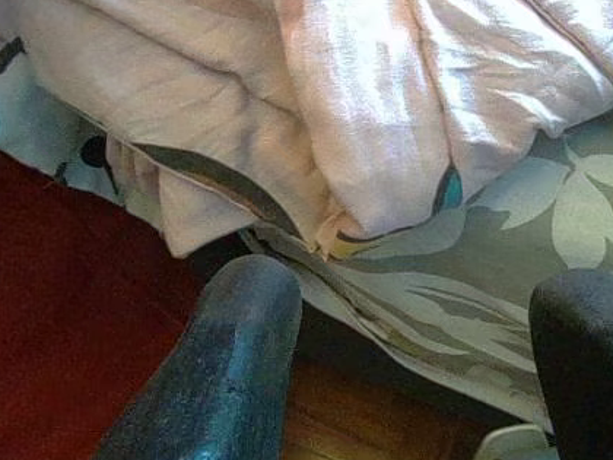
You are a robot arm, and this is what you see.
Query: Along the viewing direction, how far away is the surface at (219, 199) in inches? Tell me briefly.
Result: The camera is 10.4 in from the surface at (219, 199).
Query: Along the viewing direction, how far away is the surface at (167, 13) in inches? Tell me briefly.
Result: The camera is 9.4 in from the surface at (167, 13).
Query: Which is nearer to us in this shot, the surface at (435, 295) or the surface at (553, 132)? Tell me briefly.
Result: the surface at (553, 132)
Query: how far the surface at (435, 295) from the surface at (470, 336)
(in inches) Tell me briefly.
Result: Close to 1.6 in.
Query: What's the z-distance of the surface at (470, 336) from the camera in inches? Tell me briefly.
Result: 12.8 in from the camera.
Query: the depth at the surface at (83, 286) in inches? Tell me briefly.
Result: Maybe 18.6 in.
